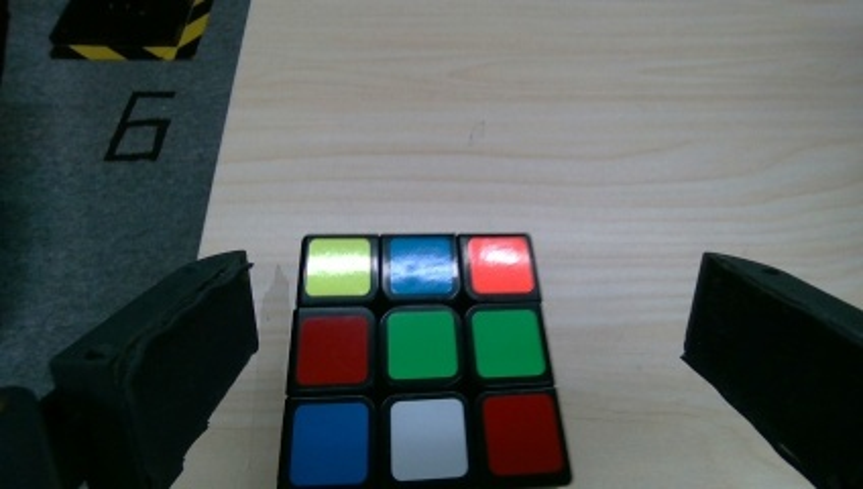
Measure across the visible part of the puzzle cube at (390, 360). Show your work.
True size ≈ 5.5 cm
Endpoints: (289, 361), (549, 359)
Size in the image = √((549 − 289)² + (361 − 359)²) = 260 px
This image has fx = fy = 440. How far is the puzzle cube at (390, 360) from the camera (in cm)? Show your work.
Distance = focal length × true size ÷ size in the image = 440 × 5.5 ÷ 260 = 9.3 cm
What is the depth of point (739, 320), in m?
0.079
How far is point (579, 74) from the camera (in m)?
0.225
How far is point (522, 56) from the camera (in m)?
0.229
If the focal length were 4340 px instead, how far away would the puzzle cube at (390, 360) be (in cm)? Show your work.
Distance = focal length × true size ÷ size in the image = 4340 × 5.5 ÷ 260 = 91.8 cm
